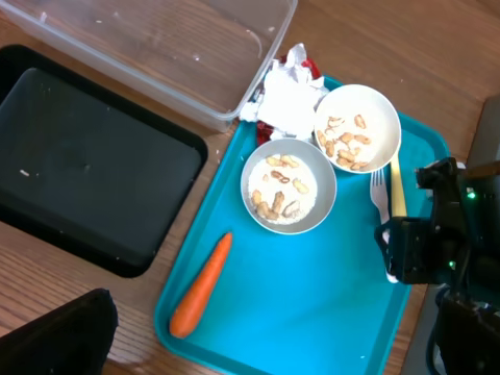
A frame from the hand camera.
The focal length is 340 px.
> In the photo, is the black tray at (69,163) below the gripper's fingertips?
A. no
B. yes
A
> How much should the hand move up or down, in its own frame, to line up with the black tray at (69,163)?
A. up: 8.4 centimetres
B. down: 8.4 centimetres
B
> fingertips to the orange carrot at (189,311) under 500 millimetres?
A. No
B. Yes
B
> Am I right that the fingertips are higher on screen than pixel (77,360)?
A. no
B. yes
B
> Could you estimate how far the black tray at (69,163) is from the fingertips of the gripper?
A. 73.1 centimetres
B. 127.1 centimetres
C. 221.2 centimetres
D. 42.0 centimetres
D
